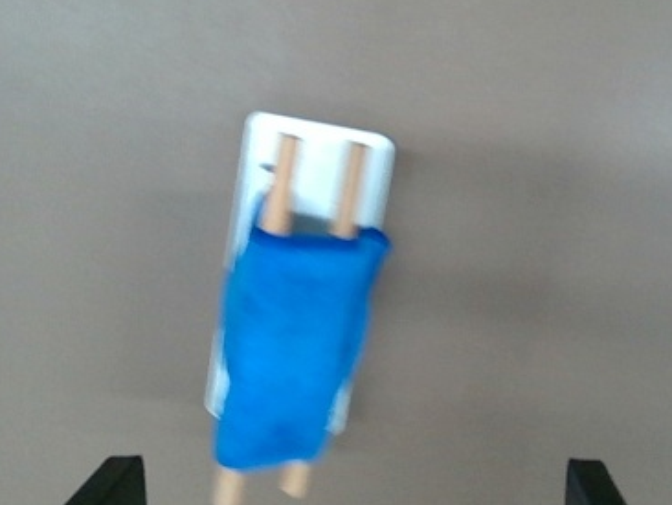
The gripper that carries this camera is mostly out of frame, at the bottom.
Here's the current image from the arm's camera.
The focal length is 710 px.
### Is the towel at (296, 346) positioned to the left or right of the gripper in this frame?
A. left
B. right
A

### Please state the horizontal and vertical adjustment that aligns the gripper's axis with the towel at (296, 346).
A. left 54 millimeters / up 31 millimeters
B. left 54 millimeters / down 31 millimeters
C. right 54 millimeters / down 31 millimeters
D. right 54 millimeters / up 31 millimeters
B

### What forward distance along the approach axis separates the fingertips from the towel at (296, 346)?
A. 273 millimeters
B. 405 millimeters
A

